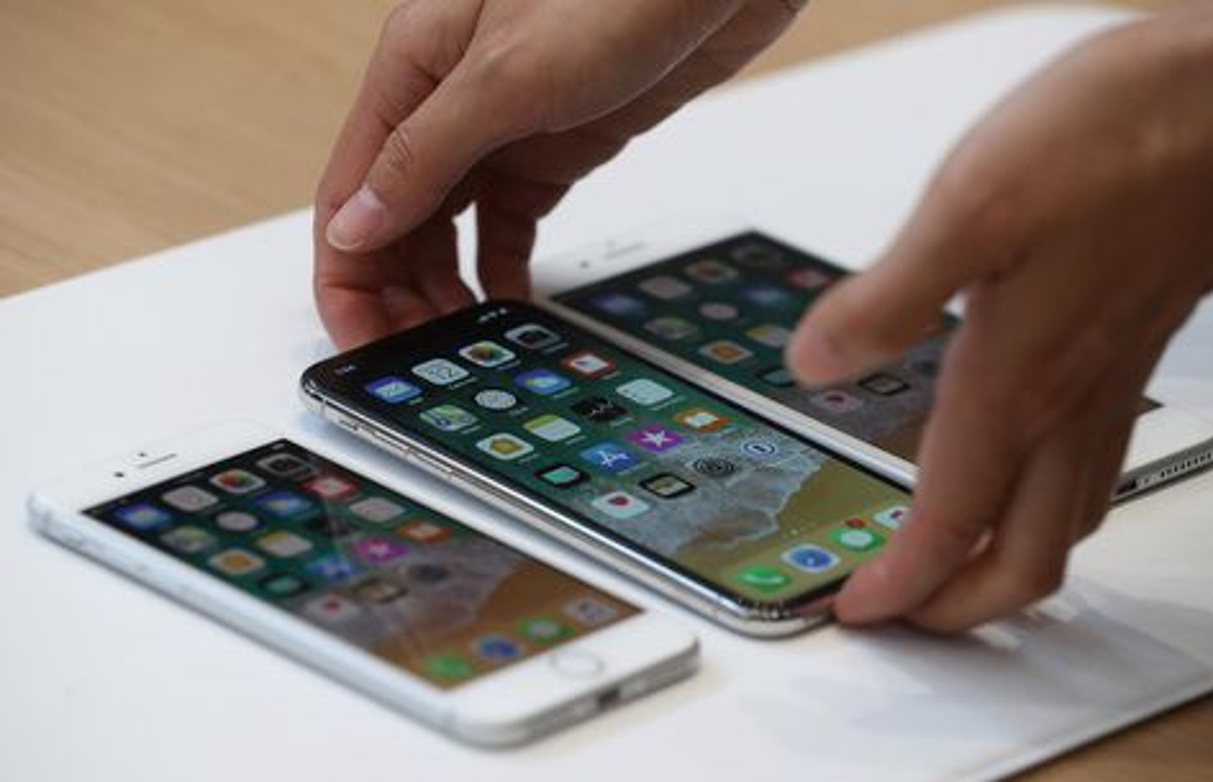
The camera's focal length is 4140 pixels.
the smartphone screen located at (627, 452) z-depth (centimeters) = 92.7
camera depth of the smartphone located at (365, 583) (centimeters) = 86.6
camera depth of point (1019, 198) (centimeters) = 80.5
